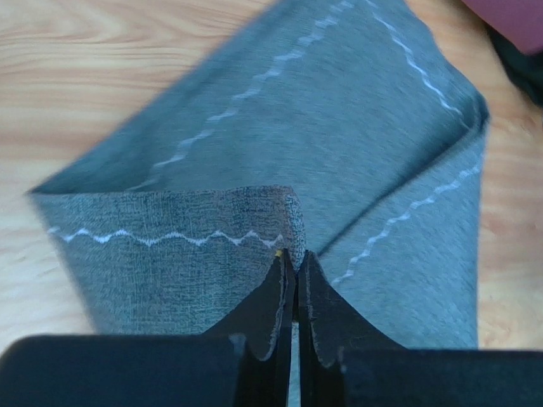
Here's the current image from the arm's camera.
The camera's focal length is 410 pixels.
Where along the depth axis is pixel (110, 268), counting from the camera?
Answer:
8.0 inches
Does pixel (533, 211) lie farther from the camera than pixel (526, 12)?
Answer:
Yes
depth from camera for pixel (30, 98)
Answer:
9.3 inches
Estimate the true distance between pixel (301, 67) and pixel (30, 98).
Answer:
6.6 inches
Which one is more distant from the lens: pixel (422, 298) or pixel (520, 362)?
Answer:
Pixel (422, 298)
Camera-to-pixel (301, 67) range?
Answer:
11.5 inches
